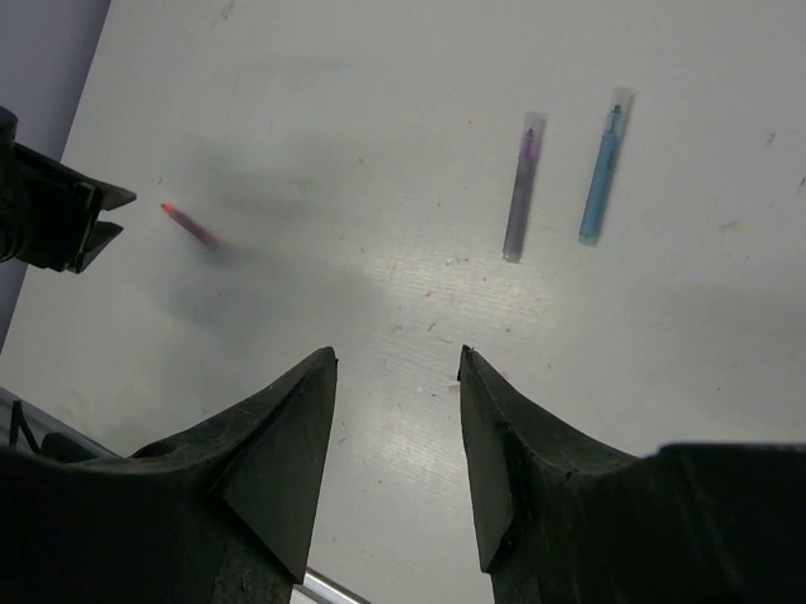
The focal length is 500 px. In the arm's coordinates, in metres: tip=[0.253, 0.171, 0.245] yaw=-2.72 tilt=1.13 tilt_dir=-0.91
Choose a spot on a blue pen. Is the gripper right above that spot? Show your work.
Blue pen: pixel (622, 100)
Spot straight below the gripper: (553, 384)
Offset right in the image ≈ 0.062 m
Offset up in the image ≈ 0.210 m
Image right, in the arm's axes = (cos(yaw), sin(yaw)) = (cos(-2.72), sin(-2.72)) = (-0.912, -0.409)
Image up, in the arm's axes = (-sin(yaw), cos(yaw)) = (0.409, -0.912)
Move = offset right × image right + offset up × image up = 0.062 × (-0.912, -0.409) + 0.210 × (0.409, -0.912) = (0.029, -0.217) m
New position = tip + move = (0.253, 0.171) + (0.029, -0.217) = (0.282, -0.046) m
Length of the move = √(0.029² + (-0.217)²) = 0.219 m
Lined up (within 0.02 m)? 0.219 ≥ 0.02, so no
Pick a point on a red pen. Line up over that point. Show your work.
Red pen: pixel (208, 239)
Spot straight below the gripper: (553, 384)
Offset right in the image ≈ -0.354 m
Offset up in the image ≈ 0.156 m
Image right, in the arm's axes = (cos(yaw), sin(yaw)) = (cos(-2.72), sin(-2.72)) = (-0.912, -0.409)
Image up, in the arm's axes = (-sin(yaw), cos(yaw)) = (0.409, -0.912)
Move = offset right × image right + offset up × image up = -0.354 × (-0.912, -0.409) + 0.156 × (0.409, -0.912) = (0.387, 0.003) m
New position = tip + move = (0.253, 0.171) + (0.387, 0.003) = (0.640, 0.174) m
Length of the move = √(0.387² + 0.003²) = 0.387 m
Lined up before moving (within 0.02 m)? 0.387 ≥ 0.02, so no
